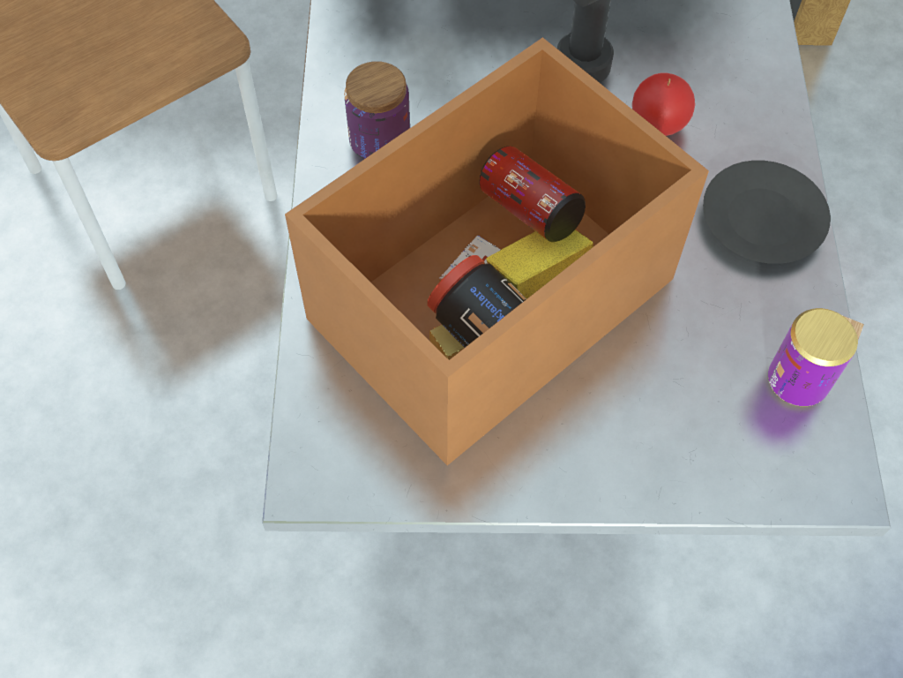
Tell me how far into the scene the surface at 438,564 sits, measured from the camera. Answer in cm.
Answer: roughly 209 centimeters
In this picture, how far from the camera is the surface at 251,405 in cm?
Answer: roughly 225 centimeters
From this vantage point, how far off is the can @ 532,193 in cm?
Answer: roughly 131 centimeters
Is the surface at 900,97 more remote from the camera than the jar @ 376,106? Answer yes or no.
Answer: yes
Depth check: is the surface at 451,341 in front of the surface at 10,460 from the camera's point of view? Answer yes or no.
Answer: yes
